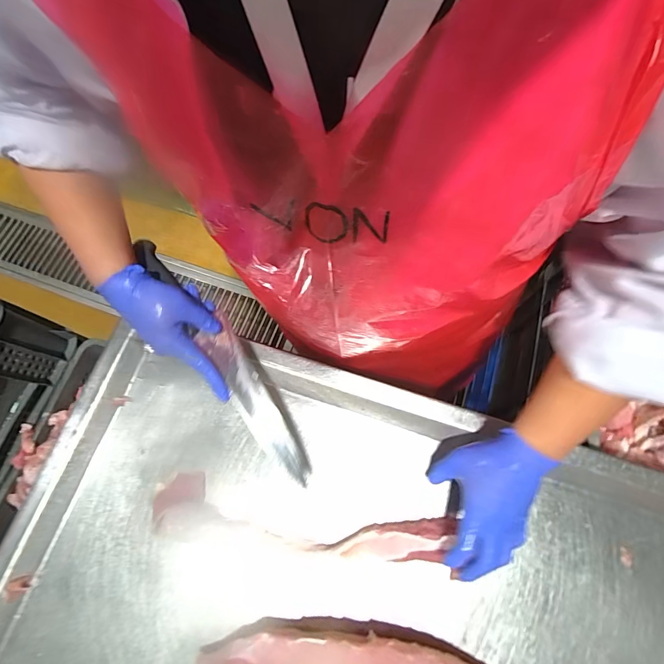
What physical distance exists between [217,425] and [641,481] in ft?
1.825

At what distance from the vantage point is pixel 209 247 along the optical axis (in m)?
1.544

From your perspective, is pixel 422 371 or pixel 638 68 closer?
pixel 638 68

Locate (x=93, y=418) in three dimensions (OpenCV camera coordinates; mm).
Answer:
(-328, 118, 514)

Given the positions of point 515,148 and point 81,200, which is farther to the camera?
point 81,200

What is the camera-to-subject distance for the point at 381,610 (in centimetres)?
45.7

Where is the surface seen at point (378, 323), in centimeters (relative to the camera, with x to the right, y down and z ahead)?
(4.5, -0.8, 35.6)

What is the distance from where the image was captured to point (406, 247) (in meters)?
0.250

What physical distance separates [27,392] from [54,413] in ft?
0.244

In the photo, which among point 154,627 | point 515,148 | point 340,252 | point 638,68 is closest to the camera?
point 638,68

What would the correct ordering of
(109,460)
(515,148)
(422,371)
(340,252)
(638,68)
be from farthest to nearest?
(422,371), (109,460), (340,252), (515,148), (638,68)

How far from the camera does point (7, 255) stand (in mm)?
1654

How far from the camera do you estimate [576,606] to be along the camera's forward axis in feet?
1.462

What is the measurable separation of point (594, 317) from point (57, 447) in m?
0.644

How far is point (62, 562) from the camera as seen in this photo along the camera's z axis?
18.64 inches

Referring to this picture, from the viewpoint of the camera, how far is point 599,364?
33.2 centimetres

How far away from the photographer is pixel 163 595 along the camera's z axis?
46.3 centimetres

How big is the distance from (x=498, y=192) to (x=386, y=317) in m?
0.155

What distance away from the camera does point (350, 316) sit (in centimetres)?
35.2

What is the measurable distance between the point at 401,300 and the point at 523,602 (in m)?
0.418

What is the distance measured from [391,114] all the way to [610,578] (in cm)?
58.1

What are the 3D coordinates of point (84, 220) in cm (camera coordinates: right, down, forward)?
(-25.3, -11.4, 38.1)

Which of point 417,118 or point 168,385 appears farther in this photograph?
point 168,385
